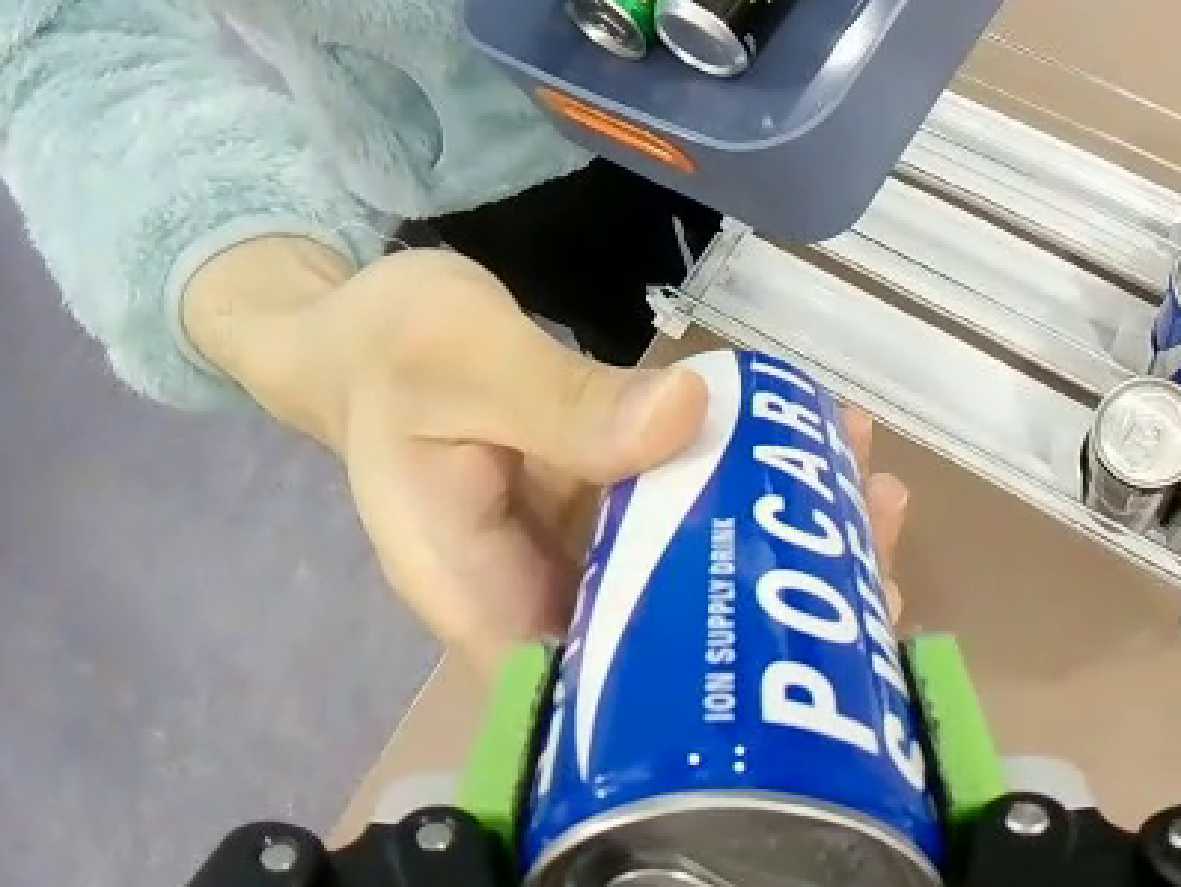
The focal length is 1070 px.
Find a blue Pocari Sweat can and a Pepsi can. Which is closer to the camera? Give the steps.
Blue Pocari Sweat can: pixel (727, 828), depth ≈ 10.0 cm
Pepsi can: pixel (727, 1), depth ≈ 45.7 cm
Compare the depths: 10.0 < 45.7
Closer: blue Pocari Sweat can
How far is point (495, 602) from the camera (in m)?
0.227
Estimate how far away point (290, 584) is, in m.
1.658
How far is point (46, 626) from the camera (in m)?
1.736
